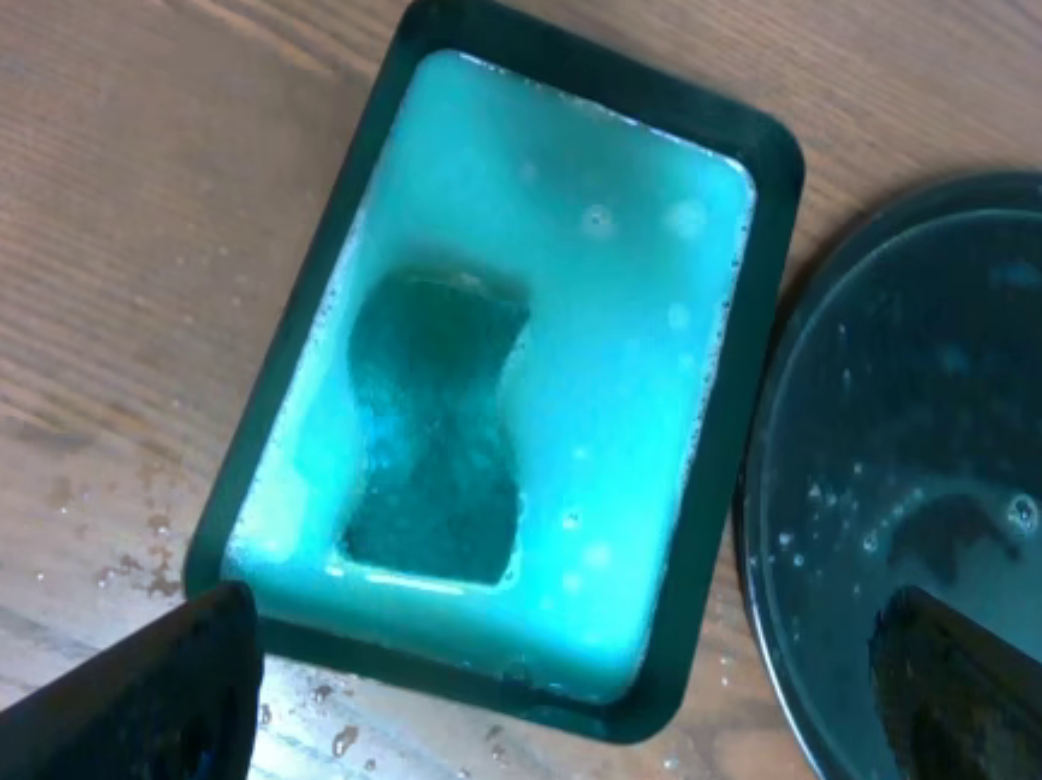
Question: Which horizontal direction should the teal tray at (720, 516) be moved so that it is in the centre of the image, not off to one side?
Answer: left

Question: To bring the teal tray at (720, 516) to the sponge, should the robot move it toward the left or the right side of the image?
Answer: left

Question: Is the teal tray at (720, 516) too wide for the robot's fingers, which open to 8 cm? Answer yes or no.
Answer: yes

